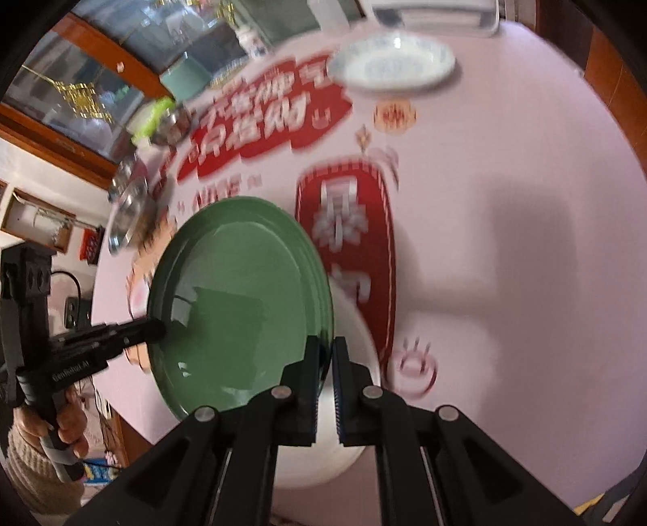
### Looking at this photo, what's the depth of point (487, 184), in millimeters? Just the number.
187

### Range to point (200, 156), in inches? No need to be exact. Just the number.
14

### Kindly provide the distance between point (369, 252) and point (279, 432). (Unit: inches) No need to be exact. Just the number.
7

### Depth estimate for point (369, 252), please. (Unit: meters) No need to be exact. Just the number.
0.21

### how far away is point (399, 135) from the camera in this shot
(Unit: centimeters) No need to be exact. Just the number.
23

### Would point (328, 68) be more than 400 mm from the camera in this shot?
nope

